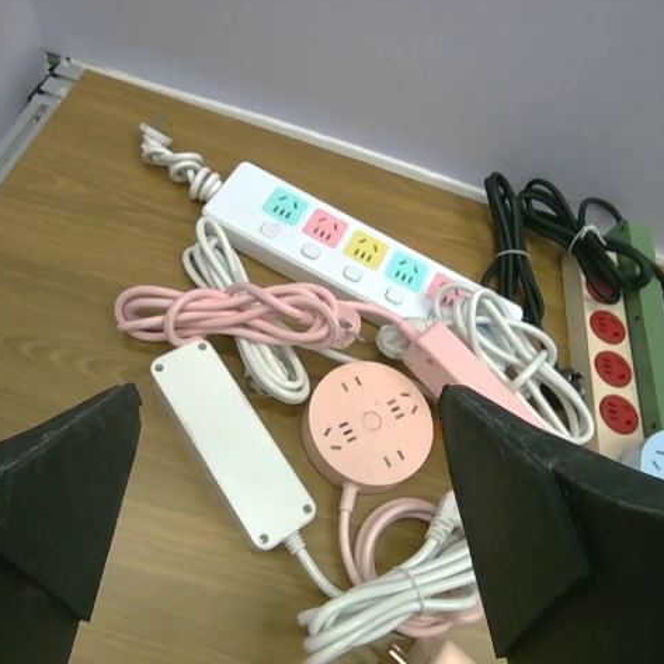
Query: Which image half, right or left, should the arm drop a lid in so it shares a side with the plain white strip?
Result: Left
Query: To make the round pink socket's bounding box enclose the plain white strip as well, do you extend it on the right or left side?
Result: Left
